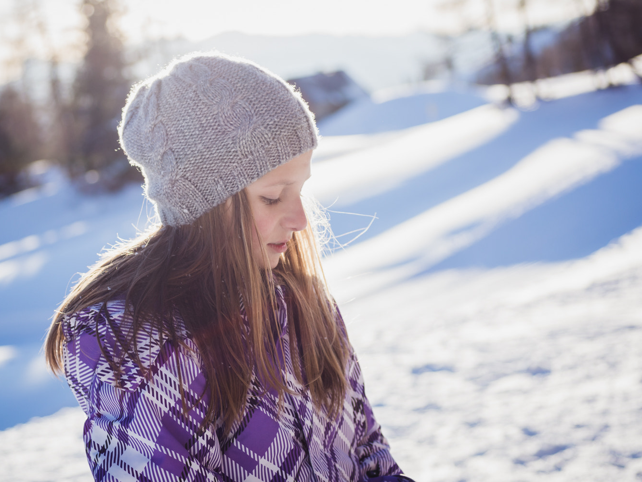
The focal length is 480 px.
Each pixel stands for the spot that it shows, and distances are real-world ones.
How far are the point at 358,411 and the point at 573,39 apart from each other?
26.8 meters

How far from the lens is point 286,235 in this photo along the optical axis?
1.44 metres

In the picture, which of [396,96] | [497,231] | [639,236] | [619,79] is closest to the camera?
[639,236]

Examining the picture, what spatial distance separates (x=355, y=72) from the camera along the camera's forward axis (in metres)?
25.7

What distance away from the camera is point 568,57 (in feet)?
79.7

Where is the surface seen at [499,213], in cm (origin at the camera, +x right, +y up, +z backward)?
(238, 37, -648)

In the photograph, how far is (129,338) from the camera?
1.14 metres

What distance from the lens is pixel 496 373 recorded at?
308cm

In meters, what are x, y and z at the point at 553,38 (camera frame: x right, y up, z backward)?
(14.80, 12.90, -30.96)

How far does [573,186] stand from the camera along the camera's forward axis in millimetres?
6765

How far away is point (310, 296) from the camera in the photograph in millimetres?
1636

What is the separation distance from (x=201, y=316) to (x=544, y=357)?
2.62m

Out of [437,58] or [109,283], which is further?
[437,58]

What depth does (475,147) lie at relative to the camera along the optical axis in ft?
32.8

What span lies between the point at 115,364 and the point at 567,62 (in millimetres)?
28314

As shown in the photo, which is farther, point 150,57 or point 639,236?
point 150,57

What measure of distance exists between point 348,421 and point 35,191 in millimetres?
19120

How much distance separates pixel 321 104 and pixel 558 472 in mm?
19235

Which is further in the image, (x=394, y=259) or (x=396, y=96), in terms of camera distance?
(x=396, y=96)

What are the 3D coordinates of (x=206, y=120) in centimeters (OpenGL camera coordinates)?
(-30, 32, -126)

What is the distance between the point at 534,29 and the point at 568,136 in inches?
289

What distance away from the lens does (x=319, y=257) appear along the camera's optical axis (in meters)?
1.70

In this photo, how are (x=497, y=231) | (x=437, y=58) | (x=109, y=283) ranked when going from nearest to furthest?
(x=109, y=283), (x=497, y=231), (x=437, y=58)
